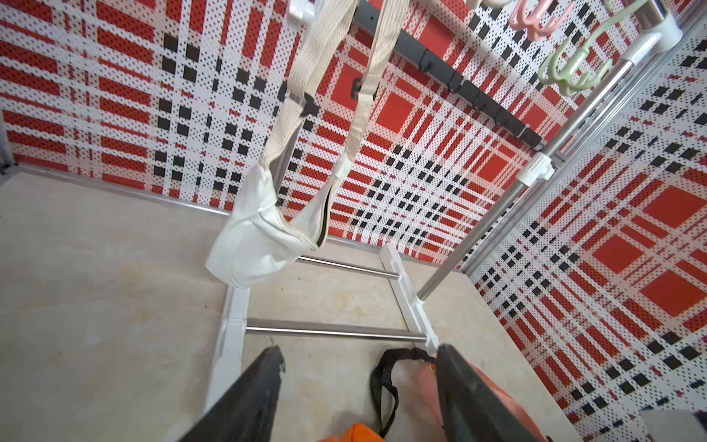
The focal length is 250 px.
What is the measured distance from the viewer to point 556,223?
75.0 centimetres

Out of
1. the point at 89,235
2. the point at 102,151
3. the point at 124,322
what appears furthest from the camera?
the point at 102,151

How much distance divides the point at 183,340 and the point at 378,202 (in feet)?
1.74

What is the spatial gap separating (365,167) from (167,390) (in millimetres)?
532

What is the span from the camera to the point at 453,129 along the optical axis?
63.0cm

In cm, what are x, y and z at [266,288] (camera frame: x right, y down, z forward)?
(-17.0, 12.3, 46.5)

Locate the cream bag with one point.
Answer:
(256,244)

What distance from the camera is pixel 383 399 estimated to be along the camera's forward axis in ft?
1.34

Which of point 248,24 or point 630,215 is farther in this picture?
point 630,215

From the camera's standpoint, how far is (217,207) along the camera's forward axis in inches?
23.03

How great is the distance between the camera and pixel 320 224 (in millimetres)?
388

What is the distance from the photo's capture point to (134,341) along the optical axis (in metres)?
0.31

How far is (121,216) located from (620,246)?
108.8 centimetres

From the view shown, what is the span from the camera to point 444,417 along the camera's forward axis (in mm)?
83

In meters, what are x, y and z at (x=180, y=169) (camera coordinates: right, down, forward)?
(-0.377, -0.099, 0.530)

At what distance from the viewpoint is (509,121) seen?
0.60 m

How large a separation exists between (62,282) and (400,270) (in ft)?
1.96

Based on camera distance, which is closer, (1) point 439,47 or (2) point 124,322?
(2) point 124,322
